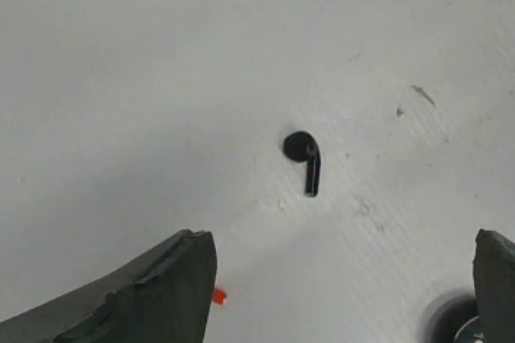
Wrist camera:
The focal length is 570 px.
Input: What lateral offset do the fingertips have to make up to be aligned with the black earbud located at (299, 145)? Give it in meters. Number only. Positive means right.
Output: -0.022
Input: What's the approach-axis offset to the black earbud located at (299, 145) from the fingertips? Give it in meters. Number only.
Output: 0.111
